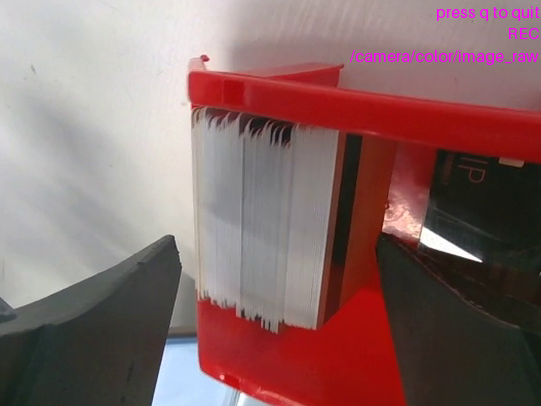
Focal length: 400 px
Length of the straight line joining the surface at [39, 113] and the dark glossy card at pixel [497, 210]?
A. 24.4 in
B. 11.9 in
B
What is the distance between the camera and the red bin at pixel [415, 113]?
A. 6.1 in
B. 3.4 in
B
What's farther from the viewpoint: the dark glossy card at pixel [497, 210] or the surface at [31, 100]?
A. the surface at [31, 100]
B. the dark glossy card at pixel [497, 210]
A
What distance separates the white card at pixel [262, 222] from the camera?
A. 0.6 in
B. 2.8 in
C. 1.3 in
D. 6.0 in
D
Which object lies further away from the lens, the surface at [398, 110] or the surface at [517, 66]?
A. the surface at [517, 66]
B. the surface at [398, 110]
A
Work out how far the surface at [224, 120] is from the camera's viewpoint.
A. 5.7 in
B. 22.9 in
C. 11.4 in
A
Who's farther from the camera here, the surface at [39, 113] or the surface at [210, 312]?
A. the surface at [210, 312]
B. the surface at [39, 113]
B
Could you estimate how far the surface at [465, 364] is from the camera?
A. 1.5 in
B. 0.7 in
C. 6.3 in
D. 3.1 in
D
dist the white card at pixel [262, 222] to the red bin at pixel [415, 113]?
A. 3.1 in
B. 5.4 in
A
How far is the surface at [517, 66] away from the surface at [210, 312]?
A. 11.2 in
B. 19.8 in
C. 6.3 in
C
